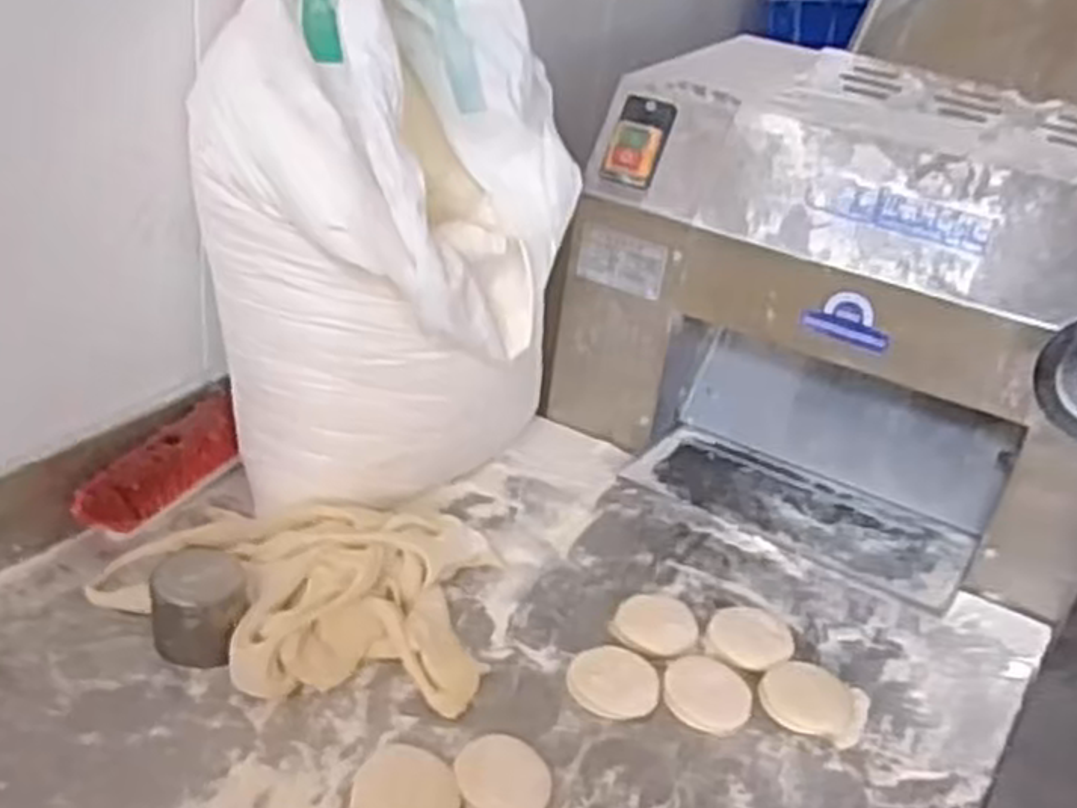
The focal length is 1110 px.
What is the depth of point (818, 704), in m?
0.948
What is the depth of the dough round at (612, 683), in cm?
95.0
